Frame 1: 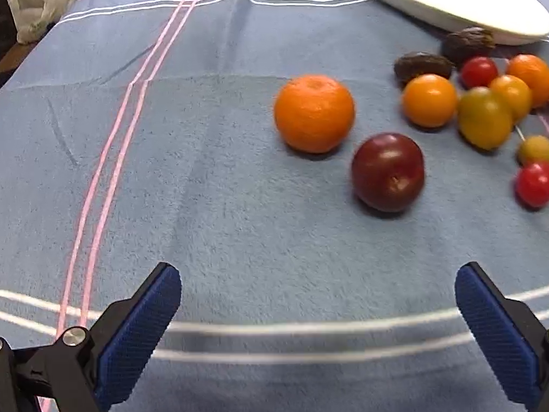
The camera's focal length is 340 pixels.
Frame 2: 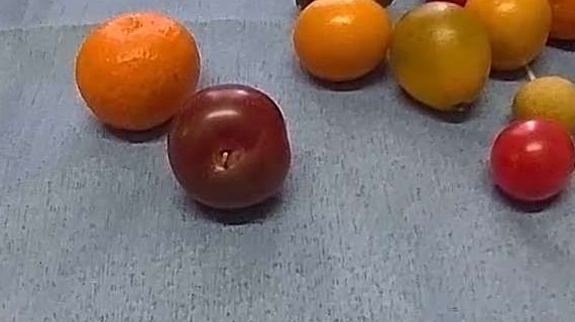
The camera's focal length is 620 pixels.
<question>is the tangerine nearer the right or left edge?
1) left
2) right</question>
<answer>1</answer>
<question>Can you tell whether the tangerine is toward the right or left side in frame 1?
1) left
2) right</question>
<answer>2</answer>
